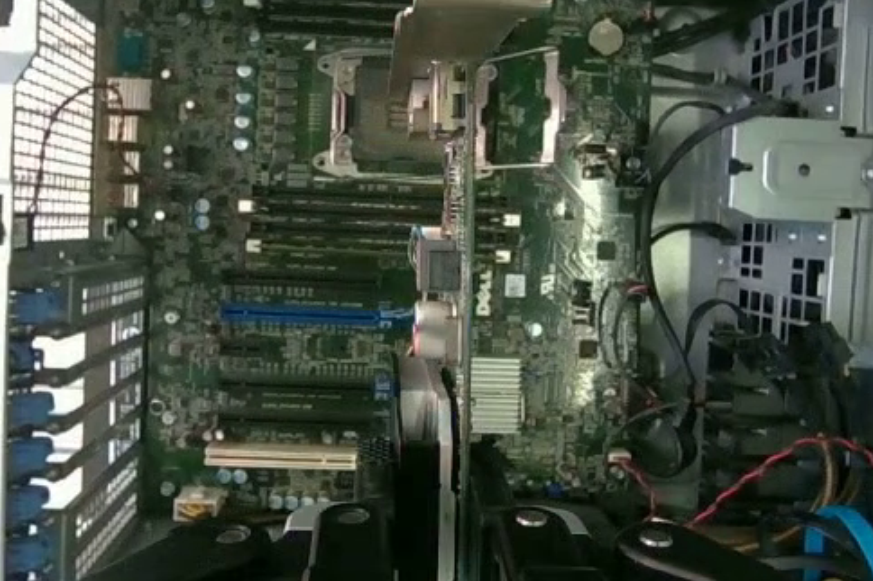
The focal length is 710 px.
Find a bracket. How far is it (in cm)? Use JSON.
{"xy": [798, 170], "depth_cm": 33.4}
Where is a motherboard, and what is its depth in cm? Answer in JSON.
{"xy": [296, 202], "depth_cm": 40.5}
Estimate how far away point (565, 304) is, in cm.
41.5
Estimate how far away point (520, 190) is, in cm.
41.1
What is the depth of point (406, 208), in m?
0.409
